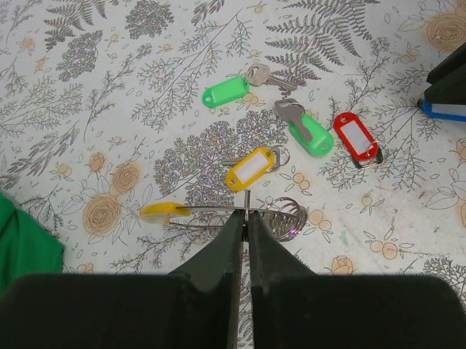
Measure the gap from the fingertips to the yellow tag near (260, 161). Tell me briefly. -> Around 4.9 inches, I'd say.
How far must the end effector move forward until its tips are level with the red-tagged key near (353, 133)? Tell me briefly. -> Estimated 4.6 inches.
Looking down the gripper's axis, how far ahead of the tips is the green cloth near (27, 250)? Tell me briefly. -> Something like 1.7 inches.
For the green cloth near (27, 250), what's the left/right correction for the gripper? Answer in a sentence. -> It's 7.7 inches left.
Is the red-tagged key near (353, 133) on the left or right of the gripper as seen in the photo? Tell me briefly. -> Right.
